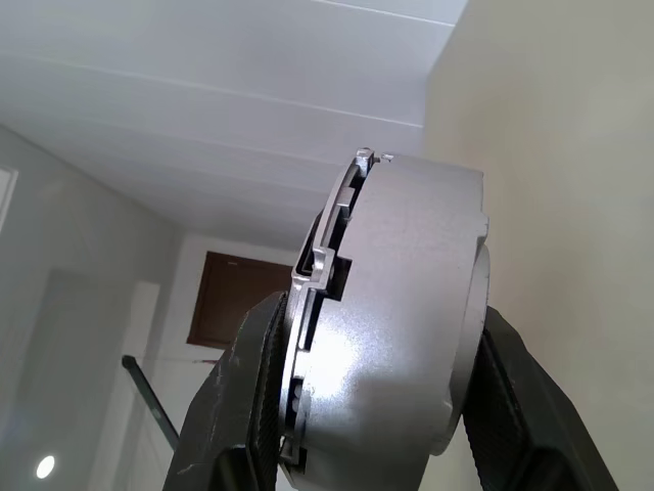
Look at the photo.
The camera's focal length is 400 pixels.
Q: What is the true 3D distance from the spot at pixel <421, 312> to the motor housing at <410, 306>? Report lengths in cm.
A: 0.2
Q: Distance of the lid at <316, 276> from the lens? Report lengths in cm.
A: 7.8
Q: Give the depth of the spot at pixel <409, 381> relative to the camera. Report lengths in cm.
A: 7.0
